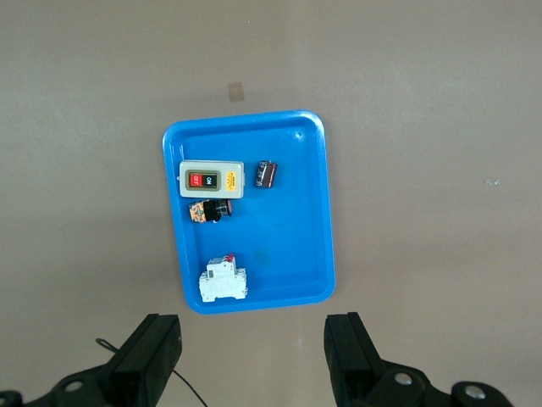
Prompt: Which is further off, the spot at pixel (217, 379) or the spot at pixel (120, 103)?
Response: the spot at pixel (217, 379)

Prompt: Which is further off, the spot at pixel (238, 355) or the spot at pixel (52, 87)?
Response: the spot at pixel (238, 355)

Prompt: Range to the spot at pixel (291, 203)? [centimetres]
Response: 57.7 centimetres

